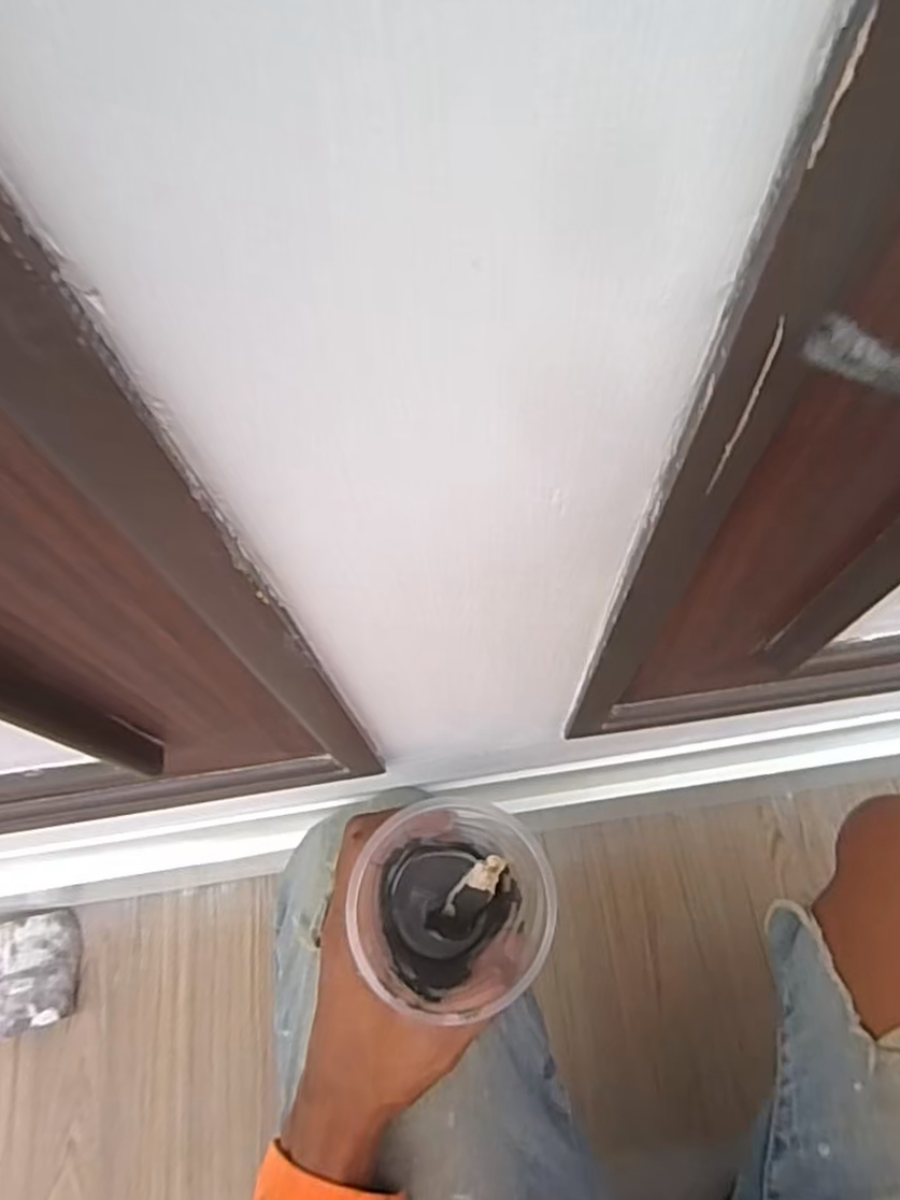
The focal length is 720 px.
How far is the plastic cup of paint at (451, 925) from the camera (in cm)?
36.2
